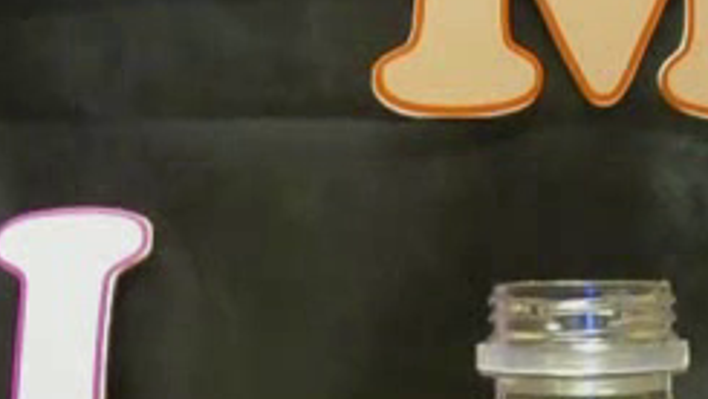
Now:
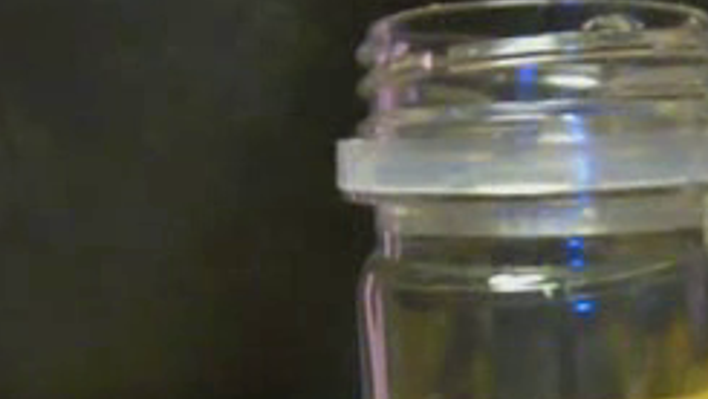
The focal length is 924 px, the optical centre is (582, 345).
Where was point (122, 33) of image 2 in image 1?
[302, 239]
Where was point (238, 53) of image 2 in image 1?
[384, 260]
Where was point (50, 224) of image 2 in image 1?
[240, 370]
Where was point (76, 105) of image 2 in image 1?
[266, 287]
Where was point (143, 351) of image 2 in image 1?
out of view
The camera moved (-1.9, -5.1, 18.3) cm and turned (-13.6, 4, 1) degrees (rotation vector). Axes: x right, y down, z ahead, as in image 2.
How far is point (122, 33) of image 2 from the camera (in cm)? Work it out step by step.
In image 1: (302, 239)
Lens distortion: too large to triangulate
Estimated depth ≈ 37.6 cm
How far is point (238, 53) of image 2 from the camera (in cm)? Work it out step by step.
In image 1: (384, 260)
Lens distortion: too large to triangulate
Estimated depth ≈ 39.4 cm
